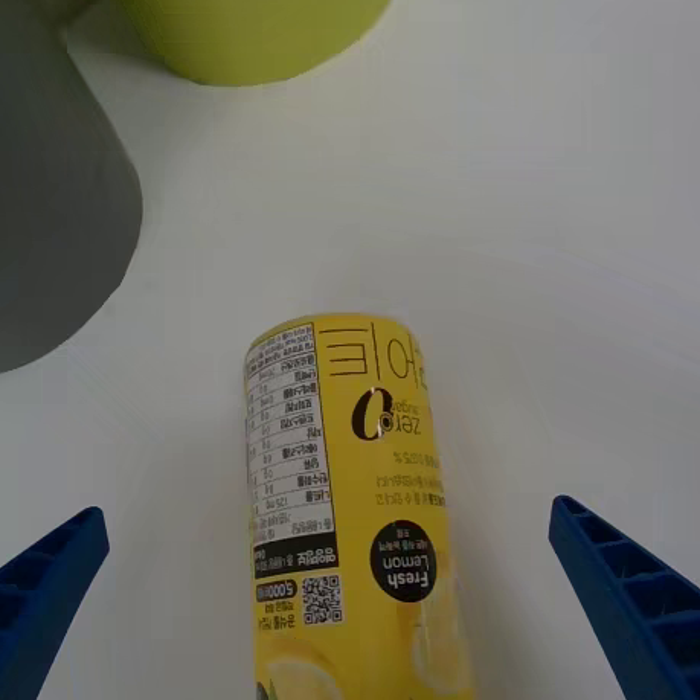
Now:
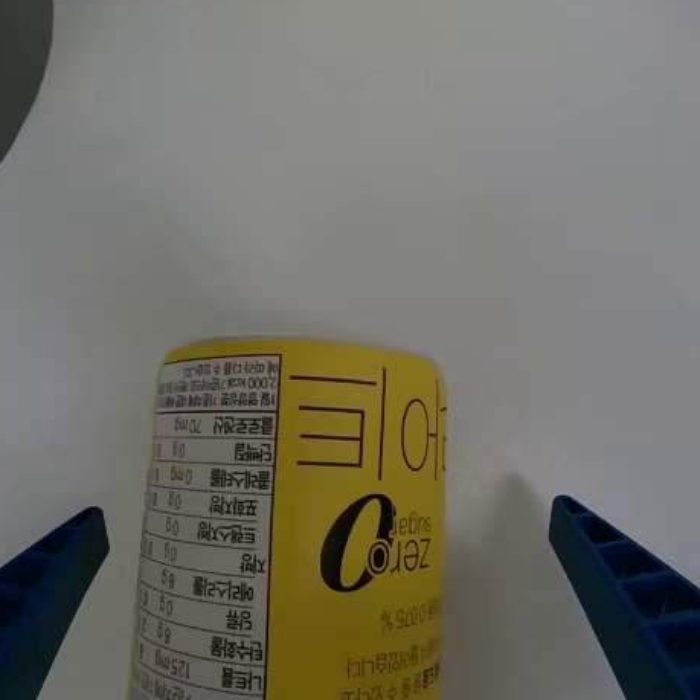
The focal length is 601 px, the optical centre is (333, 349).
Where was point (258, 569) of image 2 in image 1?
[317, 434]
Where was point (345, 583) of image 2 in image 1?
[368, 435]
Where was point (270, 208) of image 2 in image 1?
[297, 277]
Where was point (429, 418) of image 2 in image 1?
[406, 352]
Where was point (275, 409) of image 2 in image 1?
[313, 350]
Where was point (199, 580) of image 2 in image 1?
[285, 450]
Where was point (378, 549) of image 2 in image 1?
[385, 417]
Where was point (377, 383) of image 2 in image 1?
[369, 329]
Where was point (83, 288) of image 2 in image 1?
[182, 350]
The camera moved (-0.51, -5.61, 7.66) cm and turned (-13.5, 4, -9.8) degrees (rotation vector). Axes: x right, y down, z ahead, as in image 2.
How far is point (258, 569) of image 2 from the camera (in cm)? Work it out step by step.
Same point in image 1: (317, 434)
Lens distortion: small
With the camera's turn undone = (317, 434) rotated by (13.5, -4, 9.8) degrees = (273, 285)
Shift in y = 285 - 569 = -284 px
Pixels from centre = 285 - 349 = -64 px
Depth = (focal length * move down - pixels from centre * move ahead) / shift = (601 * (-5.61) - (-64) * 7.66) / (-284) = (-3371.61 - (-490.24)) / (-284) = -2881.37 / (-284) = 10.1 cm
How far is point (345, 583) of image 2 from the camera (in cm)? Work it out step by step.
Same point in image 1: (368, 435)
Lens distortion: small
With the camera's turn undone = (368, 435) rotated by (13.5, -4, 9.8) degrees = (323, 294)
Shift in y = 294 - 583 = -289 px
Pixels from centre = 294 - 349 = -55 px
Depth = (focal length * move down - pixels from centre * move ahead) / shift = (601 * (-5.61) - (-55) * 7.66) / (-289) = (-3371.61 - (-421.3)) / (-289) = -2950.31 / (-289) = 10.2 cm
